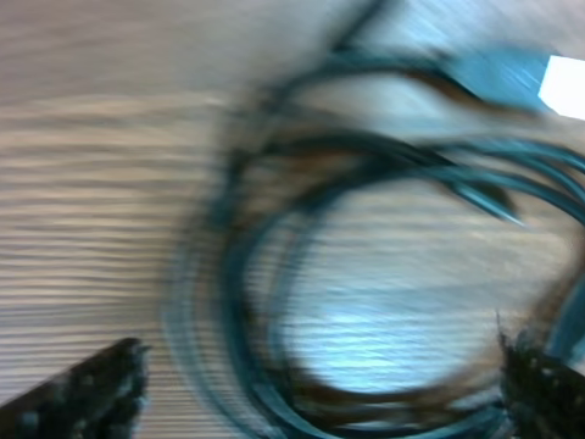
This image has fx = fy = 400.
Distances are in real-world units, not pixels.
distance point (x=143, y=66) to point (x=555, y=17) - 13.5 centimeters
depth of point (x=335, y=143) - 13.5 centimeters
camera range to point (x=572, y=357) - 14.3 centimeters
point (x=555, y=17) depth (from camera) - 11.7 centimeters
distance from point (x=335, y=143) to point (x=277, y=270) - 5.1 centimeters
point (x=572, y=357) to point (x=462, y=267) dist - 5.8 centimeters
